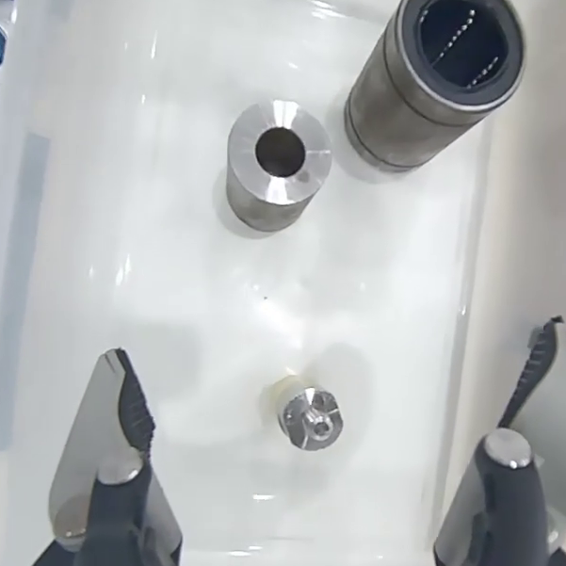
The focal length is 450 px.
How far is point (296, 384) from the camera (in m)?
0.218
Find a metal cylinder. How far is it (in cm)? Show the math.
Position in the image: (449, 88)
Endpoints: (376, 42), (491, 110)
Size in the image = √((491 − 376)² + (110 − 42)²) = 134 px
Physical size ≈ 4.9 cm
Depth = focal length × physical size ÷ size in the image = 450 × 4.9 ÷ 134 = 16.5 cm
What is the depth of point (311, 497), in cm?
22.3
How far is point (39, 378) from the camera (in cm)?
19.3
